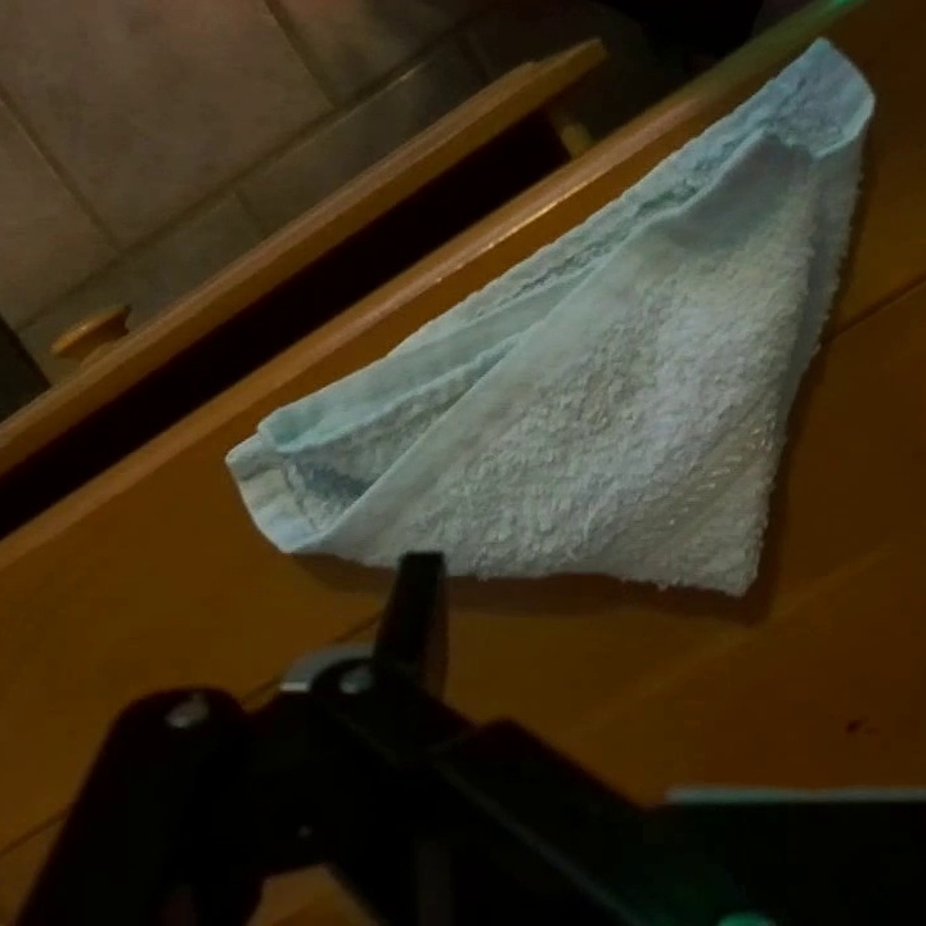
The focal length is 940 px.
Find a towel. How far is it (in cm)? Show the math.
Location: (551, 441)
Edges: (530, 257), (750, 582)
Apparent size = √((750 - 530)² + (582 - 257)²) = 392 px
Actual size ≈ 13.1 cm
Depth = focal length · actual size / apparent size = 940 · 13.1 / 392 = 31.4 cm
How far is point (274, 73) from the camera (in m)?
1.087
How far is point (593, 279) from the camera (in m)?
0.285
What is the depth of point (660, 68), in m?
1.106
